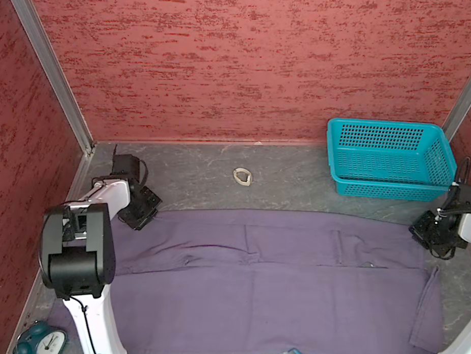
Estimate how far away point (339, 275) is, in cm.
94.7
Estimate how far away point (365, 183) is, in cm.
104.1
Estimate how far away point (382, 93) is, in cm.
111.2
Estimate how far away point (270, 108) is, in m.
1.15
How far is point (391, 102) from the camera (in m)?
1.14
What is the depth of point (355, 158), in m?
1.21
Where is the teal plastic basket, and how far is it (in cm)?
(369, 158), 120.5 cm
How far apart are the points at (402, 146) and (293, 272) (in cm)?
58.0
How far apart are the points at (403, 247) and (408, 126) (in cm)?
40.8
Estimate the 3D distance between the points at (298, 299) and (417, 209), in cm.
46.2
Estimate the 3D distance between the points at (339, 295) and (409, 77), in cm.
65.1
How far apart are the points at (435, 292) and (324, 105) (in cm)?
60.2
